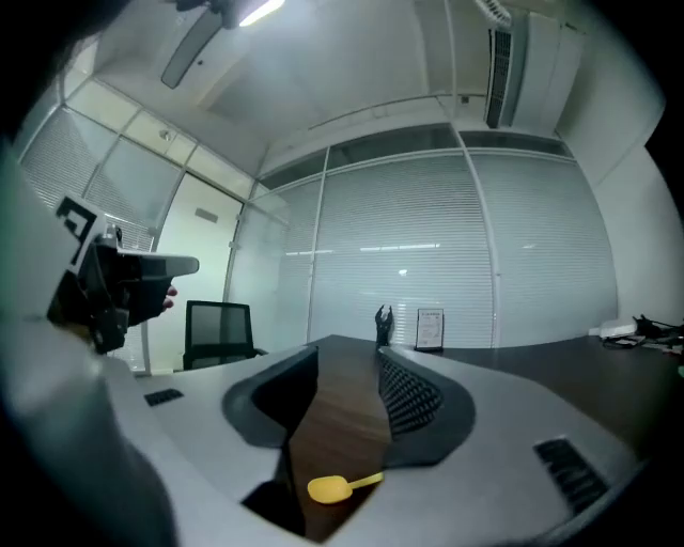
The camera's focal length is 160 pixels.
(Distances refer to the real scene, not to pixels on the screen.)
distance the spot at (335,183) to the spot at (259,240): 1.05 m.
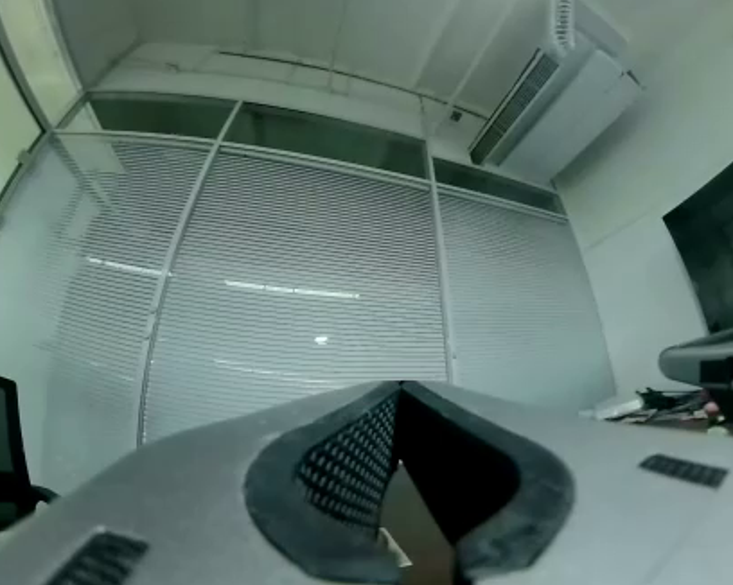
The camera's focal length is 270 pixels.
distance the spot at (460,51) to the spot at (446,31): 0.21 m.
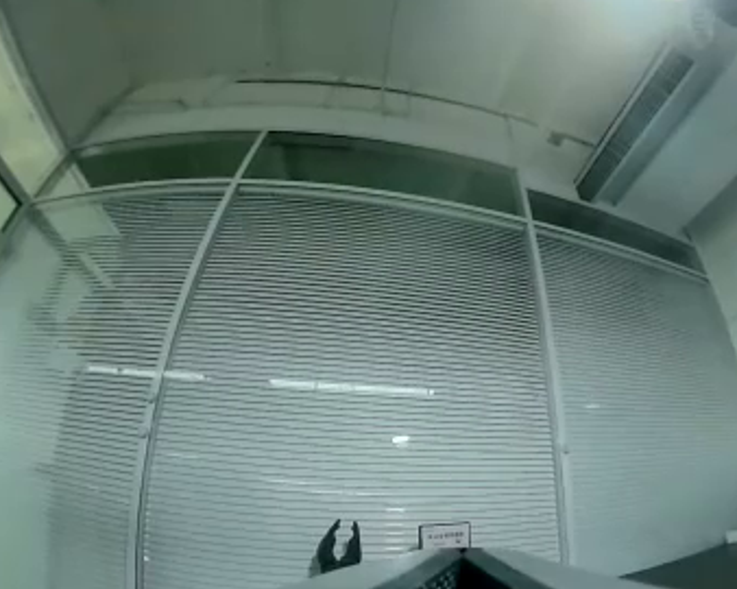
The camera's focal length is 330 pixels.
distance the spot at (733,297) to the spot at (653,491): 1.36 m.
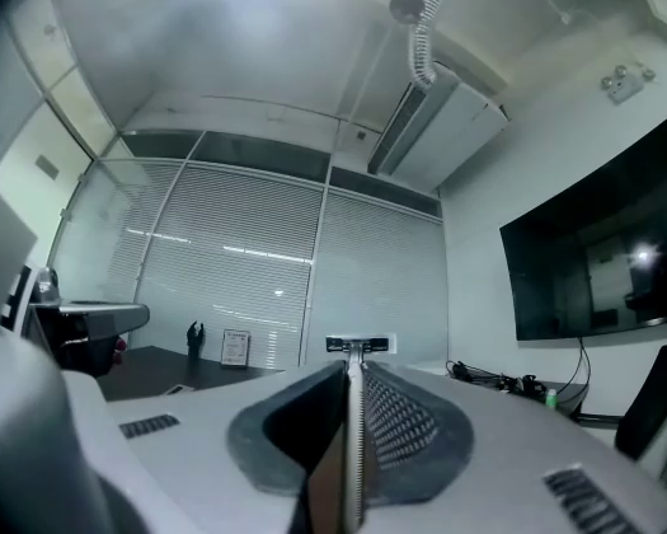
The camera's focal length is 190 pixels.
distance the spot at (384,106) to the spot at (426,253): 1.69 m.
